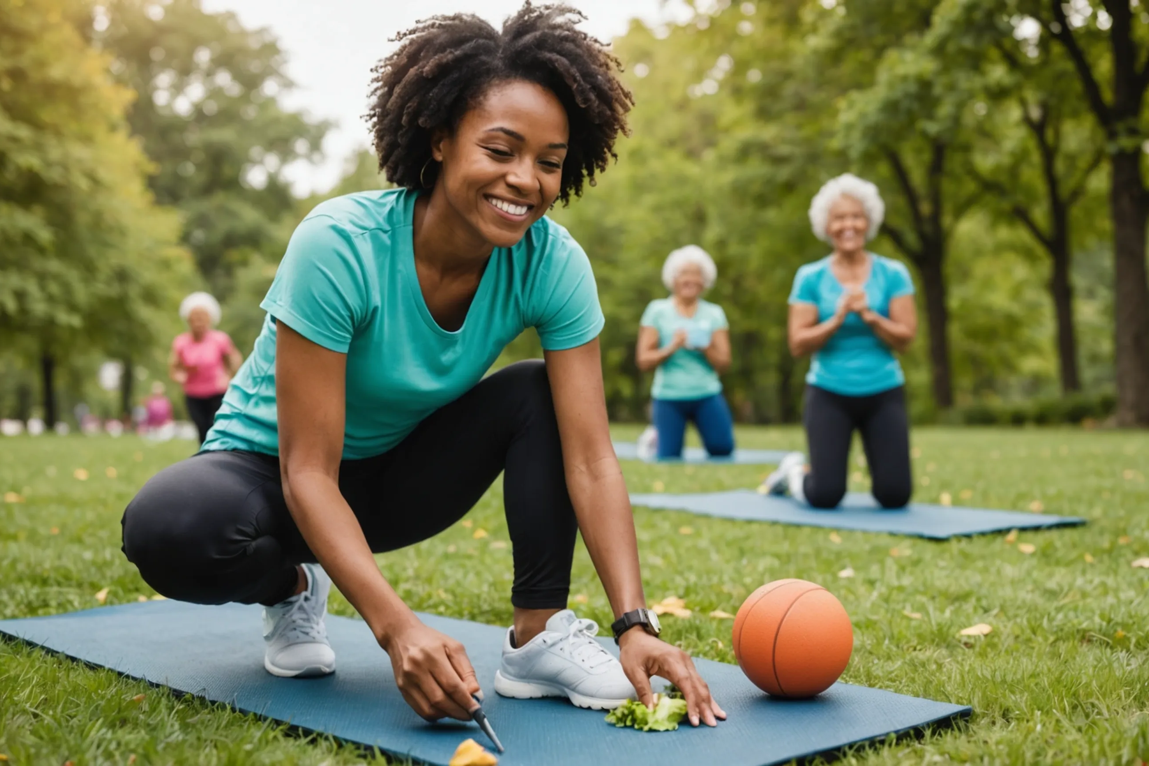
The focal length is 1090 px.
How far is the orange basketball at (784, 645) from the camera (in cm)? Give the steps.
Endpoints: (732, 638), (853, 638)
Real size ≈ 28.1 cm
Size in pixels = 853 − 732 = 121 px
Depth = focal length × real size ÷ size in pixels = 1090 × 28.1 ÷ 121 = 253.1 cm
